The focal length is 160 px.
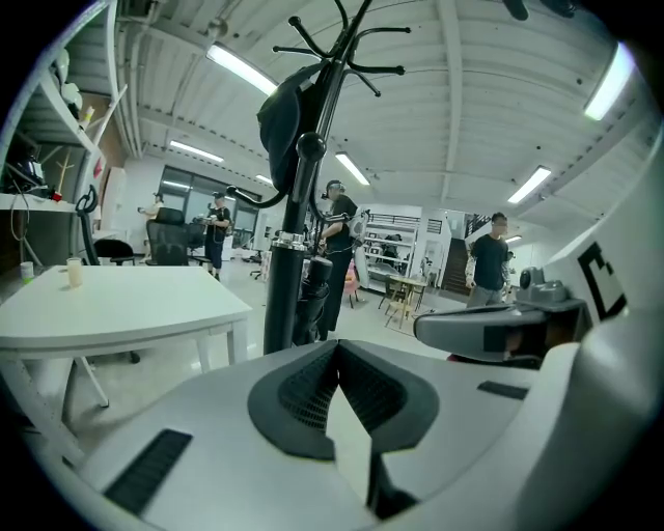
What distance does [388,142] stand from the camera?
2.152 metres

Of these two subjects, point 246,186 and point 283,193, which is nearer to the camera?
point 283,193

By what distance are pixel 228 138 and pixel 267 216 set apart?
267.0 centimetres

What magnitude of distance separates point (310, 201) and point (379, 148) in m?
3.034

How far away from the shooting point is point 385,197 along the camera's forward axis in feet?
13.706

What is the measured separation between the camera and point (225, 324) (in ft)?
1.266

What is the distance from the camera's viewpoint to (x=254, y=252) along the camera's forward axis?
16.405 ft

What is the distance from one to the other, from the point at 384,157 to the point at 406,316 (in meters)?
3.046

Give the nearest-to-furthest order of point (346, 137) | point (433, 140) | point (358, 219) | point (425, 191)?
1. point (358, 219)
2. point (433, 140)
3. point (346, 137)
4. point (425, 191)

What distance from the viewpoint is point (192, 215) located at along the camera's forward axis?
3.643m

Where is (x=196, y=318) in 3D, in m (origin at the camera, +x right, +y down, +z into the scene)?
(-0.349, 0.139, 0.311)

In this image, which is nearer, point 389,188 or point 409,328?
point 409,328

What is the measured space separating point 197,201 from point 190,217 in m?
0.530

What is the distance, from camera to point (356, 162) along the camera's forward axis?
2997 mm

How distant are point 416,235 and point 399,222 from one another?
24.18 inches

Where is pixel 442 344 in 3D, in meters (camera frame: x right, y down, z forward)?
(0.086, 0.064, 0.102)

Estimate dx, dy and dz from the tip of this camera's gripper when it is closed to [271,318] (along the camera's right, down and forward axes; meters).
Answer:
(-0.106, 0.032, 0.117)

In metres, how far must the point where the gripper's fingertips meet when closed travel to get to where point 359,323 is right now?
2.263

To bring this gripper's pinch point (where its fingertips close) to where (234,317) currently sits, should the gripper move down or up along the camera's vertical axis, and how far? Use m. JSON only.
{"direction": "down", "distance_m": 0.105}

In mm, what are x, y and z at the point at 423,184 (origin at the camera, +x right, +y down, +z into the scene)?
(2072, -1861, 3124)

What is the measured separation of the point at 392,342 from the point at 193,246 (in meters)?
4.997

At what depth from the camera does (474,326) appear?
8.4cm

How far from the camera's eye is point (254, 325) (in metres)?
1.605

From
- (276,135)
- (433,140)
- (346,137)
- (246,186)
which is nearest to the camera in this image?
(276,135)

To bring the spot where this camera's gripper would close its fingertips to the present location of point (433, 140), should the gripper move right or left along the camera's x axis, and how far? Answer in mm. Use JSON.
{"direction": "right", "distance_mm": 1489}

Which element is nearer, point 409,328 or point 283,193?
point 283,193

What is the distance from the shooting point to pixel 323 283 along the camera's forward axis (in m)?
0.272
